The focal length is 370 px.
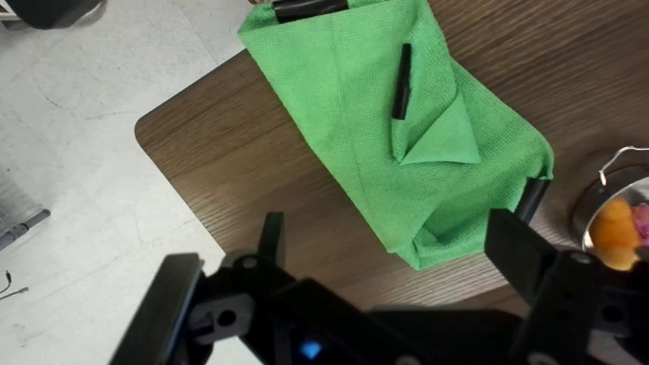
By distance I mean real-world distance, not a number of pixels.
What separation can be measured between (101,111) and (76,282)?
703 millimetres

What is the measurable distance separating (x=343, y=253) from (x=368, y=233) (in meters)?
0.032

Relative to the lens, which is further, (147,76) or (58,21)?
(147,76)

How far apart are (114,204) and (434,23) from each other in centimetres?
124.0

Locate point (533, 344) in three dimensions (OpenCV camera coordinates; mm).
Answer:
(40, 31, 72)

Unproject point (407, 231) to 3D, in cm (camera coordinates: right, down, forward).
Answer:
(6.6, 3.9, 29.5)

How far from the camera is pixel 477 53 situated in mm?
258

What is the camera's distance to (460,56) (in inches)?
10.25

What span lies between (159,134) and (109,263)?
4.082 feet

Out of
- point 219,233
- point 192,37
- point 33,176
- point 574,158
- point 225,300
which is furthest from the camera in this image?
point 33,176

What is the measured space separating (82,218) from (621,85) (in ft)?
4.692

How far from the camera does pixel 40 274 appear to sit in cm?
137.1

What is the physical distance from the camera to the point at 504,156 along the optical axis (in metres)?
0.277

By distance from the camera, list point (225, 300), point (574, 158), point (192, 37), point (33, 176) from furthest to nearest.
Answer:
1. point (33, 176)
2. point (192, 37)
3. point (574, 158)
4. point (225, 300)

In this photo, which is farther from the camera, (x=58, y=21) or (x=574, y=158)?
(x=574, y=158)

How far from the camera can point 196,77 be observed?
39.61 inches

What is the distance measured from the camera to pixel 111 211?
122.9 cm

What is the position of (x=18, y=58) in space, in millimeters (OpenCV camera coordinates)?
(-843, -343, 1027)

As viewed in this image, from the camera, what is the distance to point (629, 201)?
27.3 centimetres

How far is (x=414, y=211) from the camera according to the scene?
0.294m

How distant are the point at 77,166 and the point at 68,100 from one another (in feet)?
0.691

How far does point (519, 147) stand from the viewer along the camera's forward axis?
0.896 ft

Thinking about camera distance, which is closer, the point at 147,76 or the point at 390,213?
the point at 390,213
